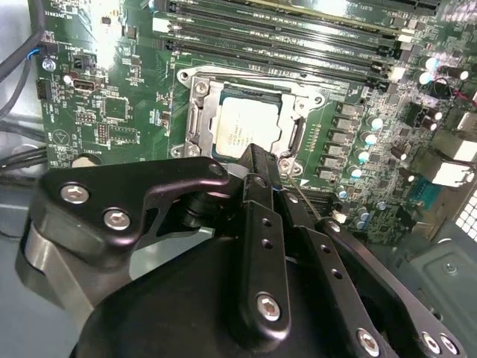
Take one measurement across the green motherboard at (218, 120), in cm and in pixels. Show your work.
Physical span ~ 30.6 cm
Edge pixels: (44, 120), (470, 120)
Apparent span = 470 - 44 = 426 px
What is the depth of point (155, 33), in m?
0.19
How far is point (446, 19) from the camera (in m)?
0.19
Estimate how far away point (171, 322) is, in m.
0.06
